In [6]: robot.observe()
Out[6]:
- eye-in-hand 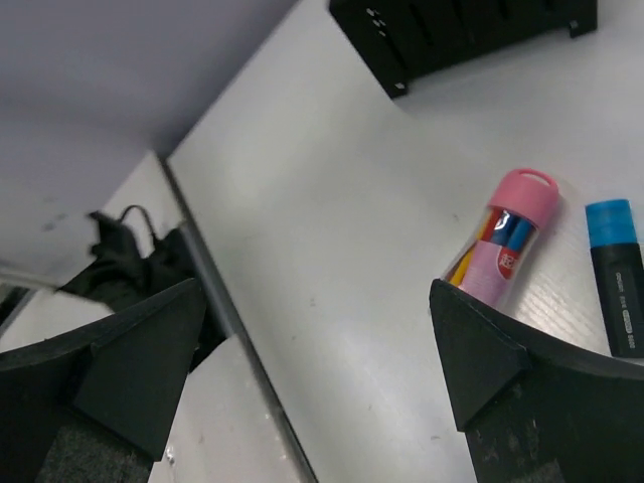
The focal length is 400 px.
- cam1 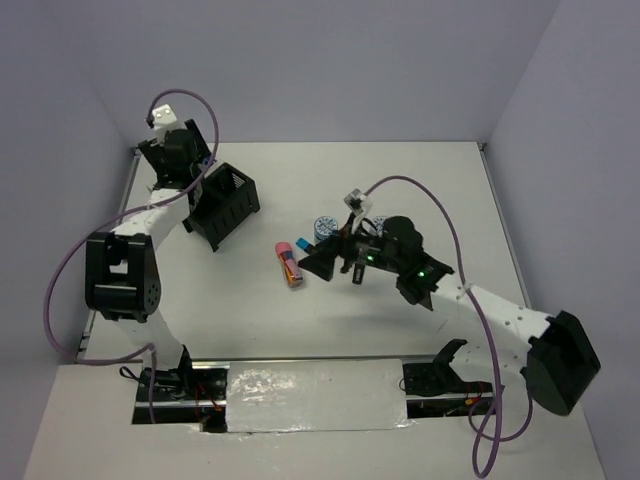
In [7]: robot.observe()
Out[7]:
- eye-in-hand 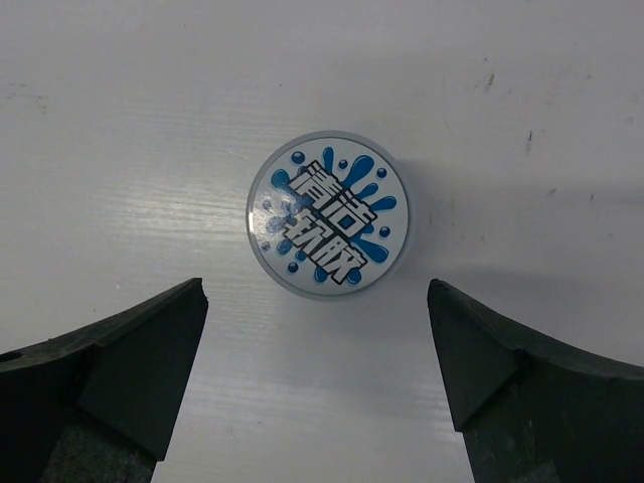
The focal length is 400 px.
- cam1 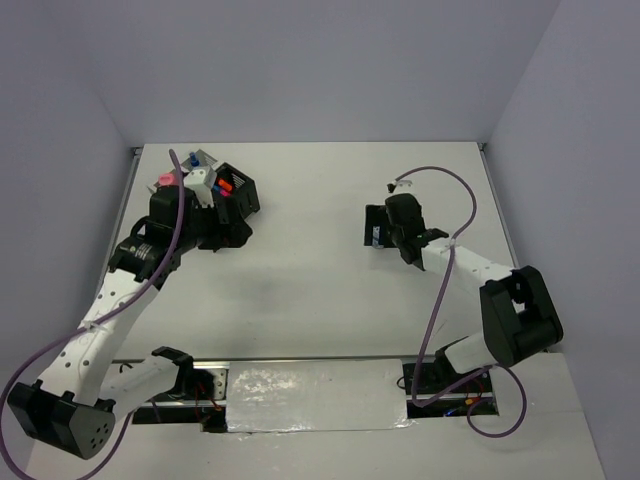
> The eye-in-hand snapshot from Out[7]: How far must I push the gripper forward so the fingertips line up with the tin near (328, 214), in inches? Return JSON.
{"answer_in": 0.7}
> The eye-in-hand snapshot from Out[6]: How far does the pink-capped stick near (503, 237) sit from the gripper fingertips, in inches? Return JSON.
{"answer_in": 7.2}
